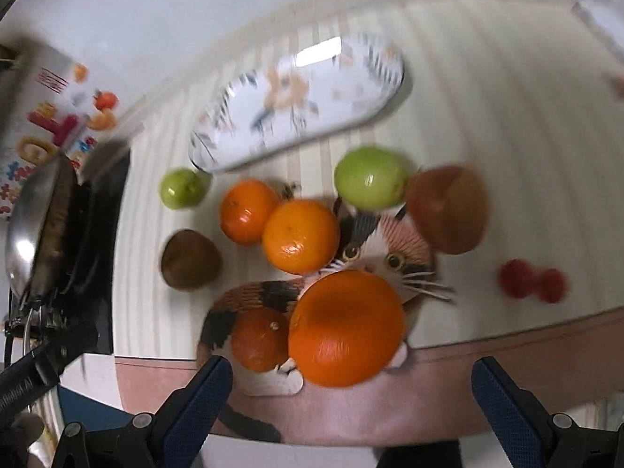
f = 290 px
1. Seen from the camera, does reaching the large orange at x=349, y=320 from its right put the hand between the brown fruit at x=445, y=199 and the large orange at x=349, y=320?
Yes.
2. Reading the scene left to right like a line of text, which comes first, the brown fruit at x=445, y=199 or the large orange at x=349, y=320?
The large orange.
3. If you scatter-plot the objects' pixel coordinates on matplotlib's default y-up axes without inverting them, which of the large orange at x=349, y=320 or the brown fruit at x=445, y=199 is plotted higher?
The large orange.
